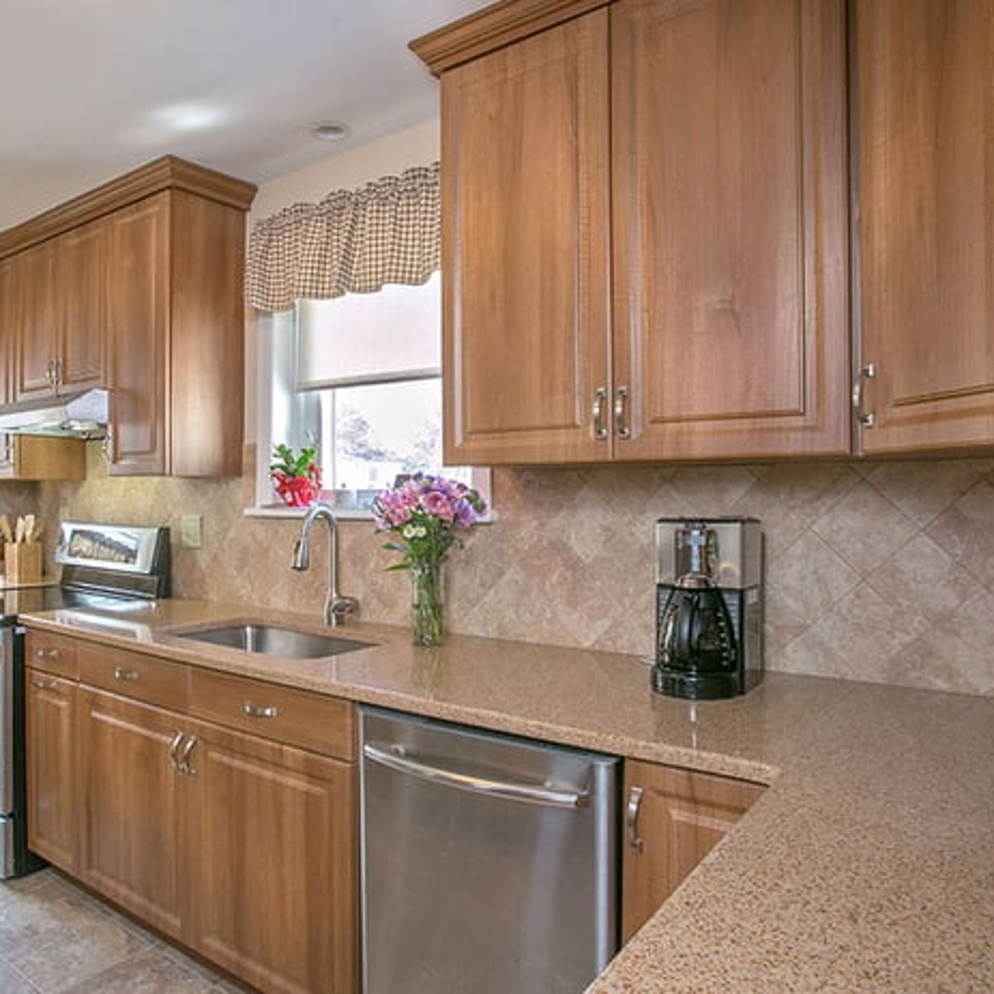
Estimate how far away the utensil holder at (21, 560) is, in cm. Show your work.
Edge pixels: (23, 542), (23, 585)
Real size: about 19.2 cm
Size in pixels = 585 - 542 = 43 px
Focal length: about 840 px
Distance from the camera = focal length * real size / size in pixels = 840 * 19.2 / 43 = 375.1 cm
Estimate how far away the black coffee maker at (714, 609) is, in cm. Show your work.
Edge pixels: (709, 517), (704, 700)
Real size: about 37.3 cm
Size in pixels = sqrt((709 - 704)^2 + (700 - 517)^2) = 183 px
Distance from the camera = focal length * real size / size in pixels = 840 * 37.3 / 183 = 171.2 cm
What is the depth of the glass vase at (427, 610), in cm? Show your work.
Edge pixels: (428, 563), (429, 647)
Real size: about 22.0 cm
Size in pixels = sqrt((429 - 428)^2 + (647 - 563)^2) = 84 px
Distance from the camera = focal length * real size / size in pixels = 840 * 22.0 / 84 = 220.0 cm
